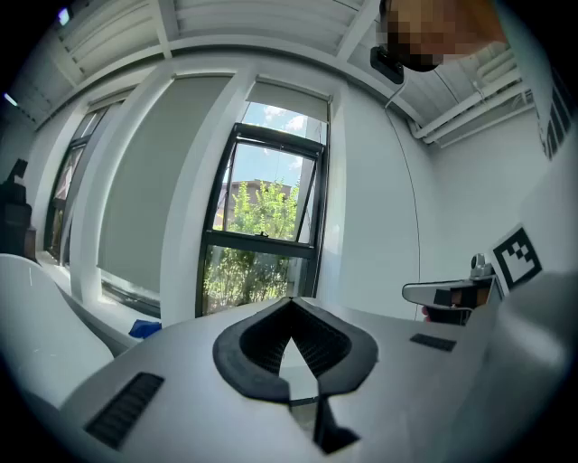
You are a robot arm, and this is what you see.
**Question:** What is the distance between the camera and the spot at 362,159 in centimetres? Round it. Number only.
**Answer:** 78

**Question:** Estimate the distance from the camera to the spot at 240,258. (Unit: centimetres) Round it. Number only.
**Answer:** 90

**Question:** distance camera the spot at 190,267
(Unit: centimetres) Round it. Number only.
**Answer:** 61

